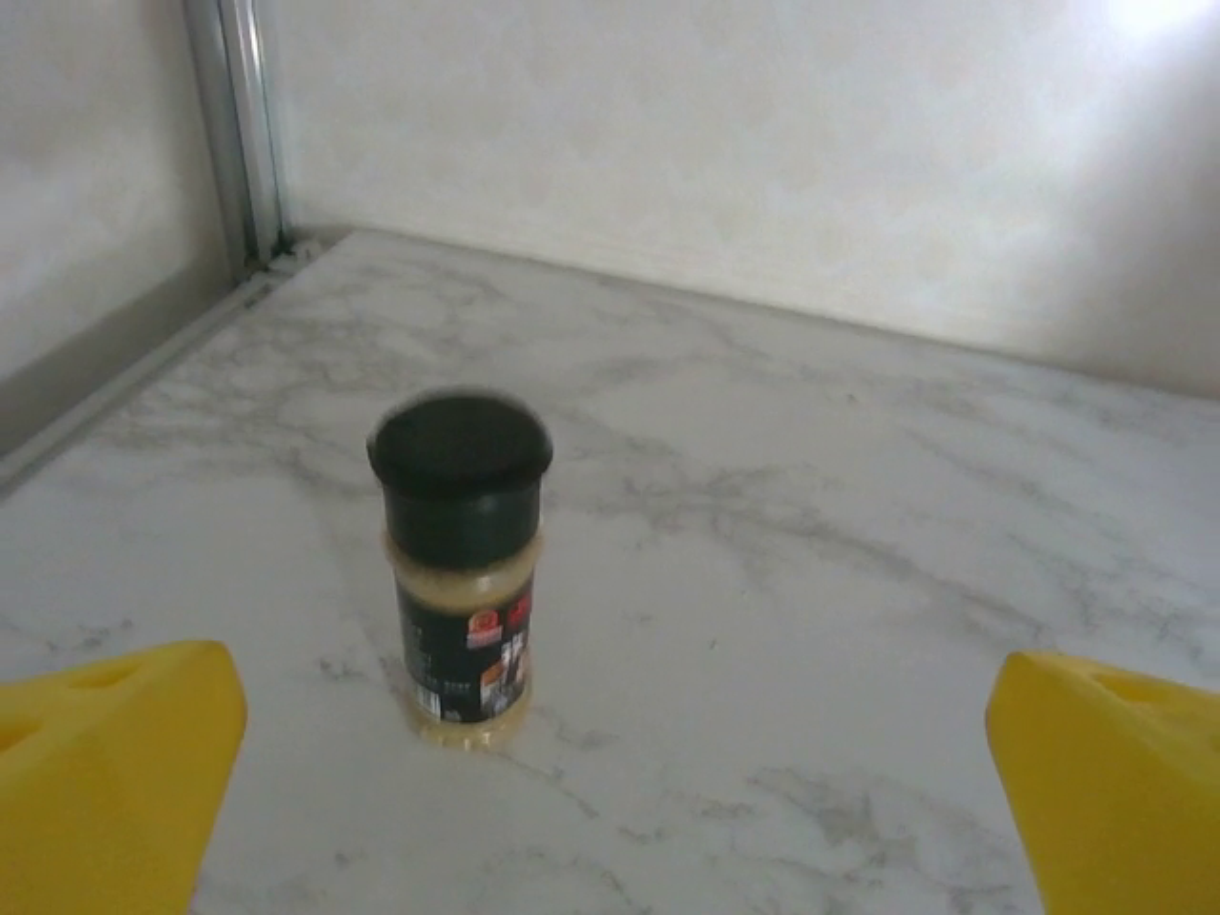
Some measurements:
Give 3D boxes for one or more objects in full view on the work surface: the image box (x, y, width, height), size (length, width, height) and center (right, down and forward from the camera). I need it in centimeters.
- spice jar with black lid: [368, 389, 185, 360], [3.8, 3.5, 10.6], [-4.0, 3.7, 20.2] cm

